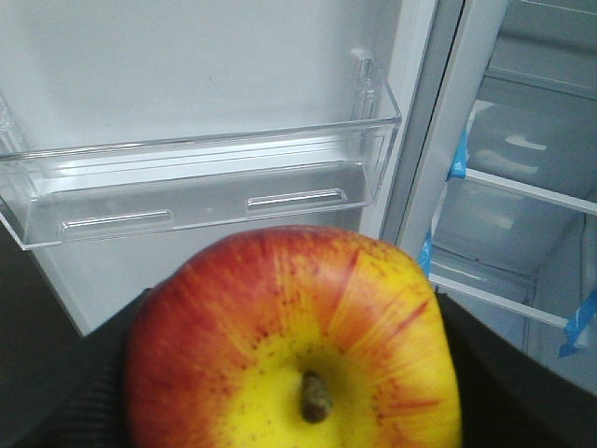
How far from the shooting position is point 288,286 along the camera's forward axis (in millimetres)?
87

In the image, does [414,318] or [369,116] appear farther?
[369,116]

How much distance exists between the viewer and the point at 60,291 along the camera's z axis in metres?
0.450

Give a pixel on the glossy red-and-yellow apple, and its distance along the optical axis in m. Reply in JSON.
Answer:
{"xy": [294, 345], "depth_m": 0.086}

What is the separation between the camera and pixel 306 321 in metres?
0.086

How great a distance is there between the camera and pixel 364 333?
8.6cm

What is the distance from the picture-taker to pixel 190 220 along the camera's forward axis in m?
0.362

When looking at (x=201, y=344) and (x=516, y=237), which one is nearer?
(x=201, y=344)

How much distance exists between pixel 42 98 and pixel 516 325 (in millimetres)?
1171

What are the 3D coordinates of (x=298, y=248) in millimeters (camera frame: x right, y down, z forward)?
(0, 7, 91)

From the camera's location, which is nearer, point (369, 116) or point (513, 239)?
point (369, 116)

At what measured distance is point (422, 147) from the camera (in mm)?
460

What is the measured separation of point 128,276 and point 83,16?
28.8 centimetres

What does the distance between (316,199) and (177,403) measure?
30.8 centimetres

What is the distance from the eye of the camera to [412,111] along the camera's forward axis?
43.4cm

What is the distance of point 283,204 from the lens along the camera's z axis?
14.89 inches

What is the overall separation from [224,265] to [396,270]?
0.112ft

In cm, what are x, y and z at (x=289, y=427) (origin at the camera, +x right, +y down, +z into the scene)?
(-0.1, 3.9, 8.5)
